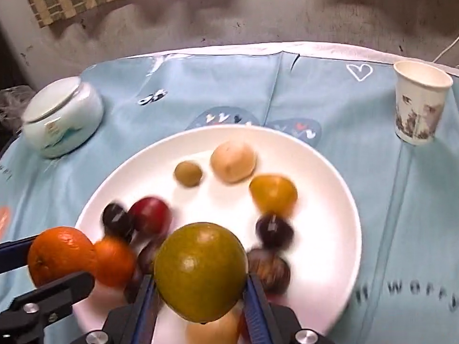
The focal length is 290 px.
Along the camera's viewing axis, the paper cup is 8.9in out.
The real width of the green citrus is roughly 1.5in.
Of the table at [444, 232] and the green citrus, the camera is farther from the table.
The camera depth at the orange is 5.9in.
